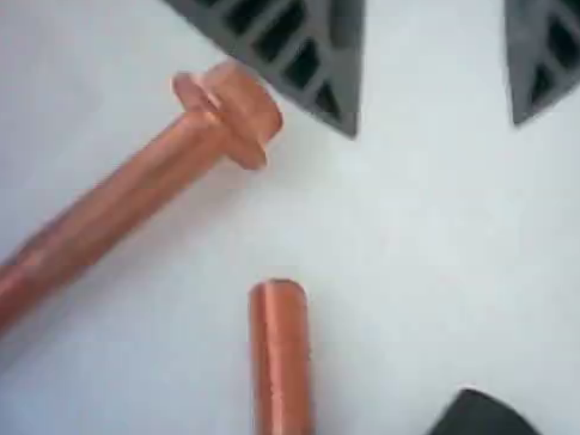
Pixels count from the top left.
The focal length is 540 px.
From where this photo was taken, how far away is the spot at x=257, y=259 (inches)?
~8.3 in

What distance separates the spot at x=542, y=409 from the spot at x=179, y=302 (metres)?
~0.156 m

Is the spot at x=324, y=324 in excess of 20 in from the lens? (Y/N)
N

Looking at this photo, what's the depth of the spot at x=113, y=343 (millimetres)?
~229 mm

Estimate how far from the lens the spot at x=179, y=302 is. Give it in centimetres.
~22.0 cm

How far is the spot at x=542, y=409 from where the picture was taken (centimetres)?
~22.4 cm

